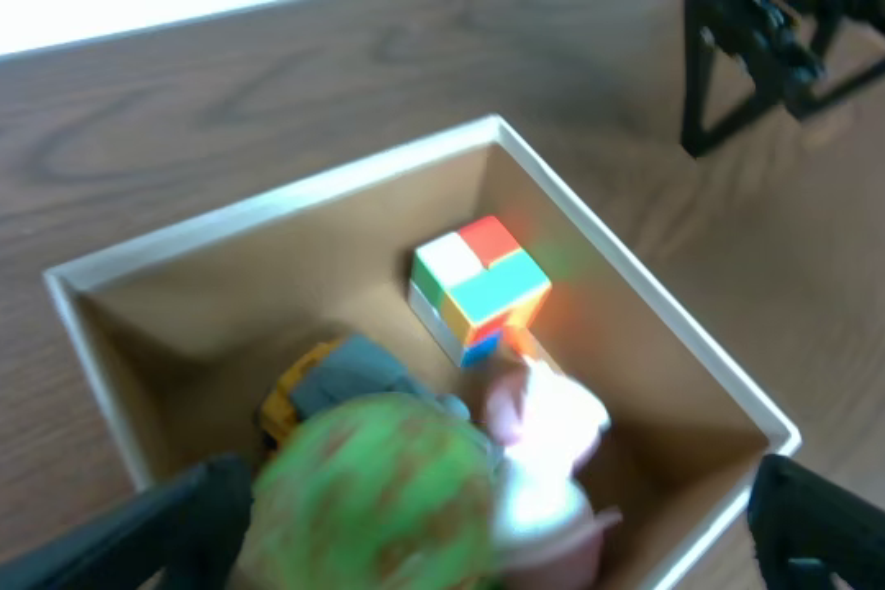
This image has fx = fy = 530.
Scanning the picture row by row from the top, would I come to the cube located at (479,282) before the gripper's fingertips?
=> yes
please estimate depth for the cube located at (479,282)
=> 259 millimeters
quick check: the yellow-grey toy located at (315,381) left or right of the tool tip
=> left
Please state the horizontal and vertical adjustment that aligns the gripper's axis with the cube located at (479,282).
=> left 5 millimeters; down 36 millimeters
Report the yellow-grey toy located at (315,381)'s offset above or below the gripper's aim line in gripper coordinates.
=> down 46 millimeters
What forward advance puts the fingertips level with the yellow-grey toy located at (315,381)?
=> 97 millimeters
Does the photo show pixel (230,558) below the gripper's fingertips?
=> yes
